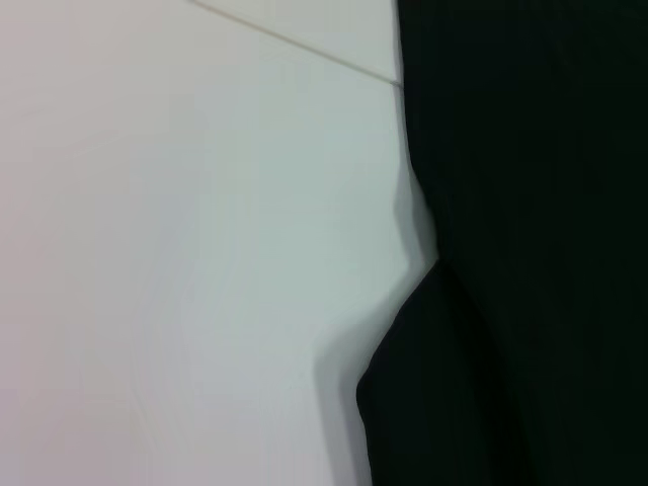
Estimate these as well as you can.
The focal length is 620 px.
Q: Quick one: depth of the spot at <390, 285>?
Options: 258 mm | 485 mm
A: 258 mm
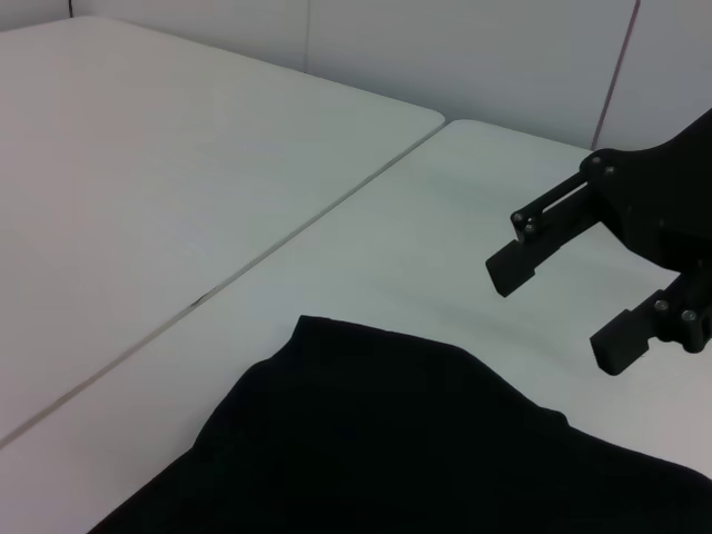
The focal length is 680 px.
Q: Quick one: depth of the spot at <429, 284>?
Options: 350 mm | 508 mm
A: 508 mm
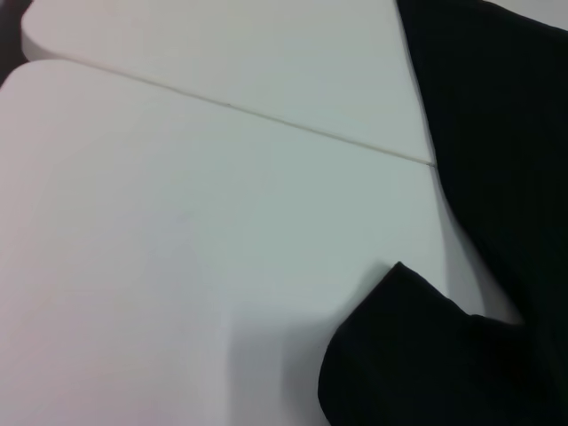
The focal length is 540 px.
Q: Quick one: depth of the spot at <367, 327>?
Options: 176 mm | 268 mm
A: 268 mm
